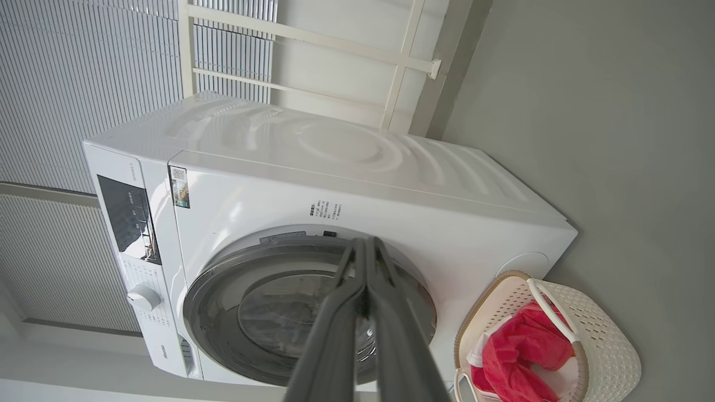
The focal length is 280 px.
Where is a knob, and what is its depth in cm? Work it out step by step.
Location: (142, 299)
Endpoints: (133, 287), (154, 308)
Span in pixels = √((154 - 133)² + (308 - 287)²) = 30 px
Actual span ≈ 5.4 cm
Depth = focal length × actual span / span in pixels = 280 × 5.4 / 30 = 50.4 cm
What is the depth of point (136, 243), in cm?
45.0
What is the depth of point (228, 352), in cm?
54.5
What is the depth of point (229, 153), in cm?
42.7
